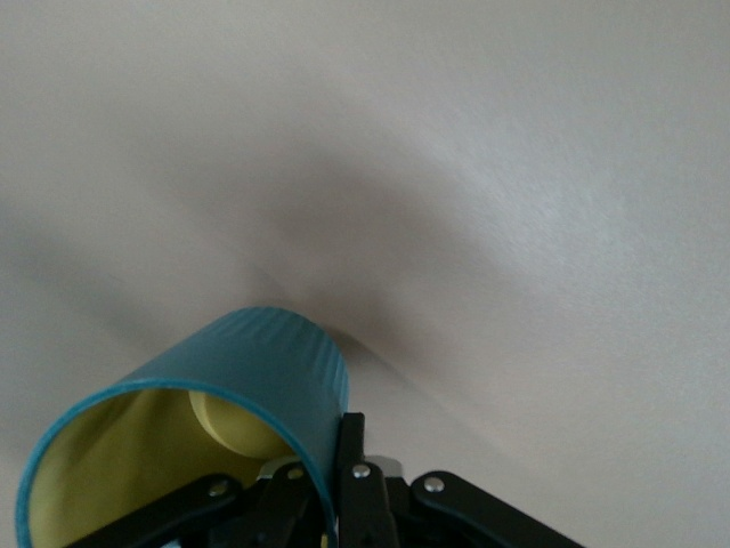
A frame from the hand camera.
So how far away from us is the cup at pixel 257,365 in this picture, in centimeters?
13.7
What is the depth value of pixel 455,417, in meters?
0.208
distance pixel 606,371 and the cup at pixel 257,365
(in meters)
0.153
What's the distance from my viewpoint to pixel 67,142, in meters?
0.206
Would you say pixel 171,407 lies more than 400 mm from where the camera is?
no
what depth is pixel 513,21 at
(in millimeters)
175
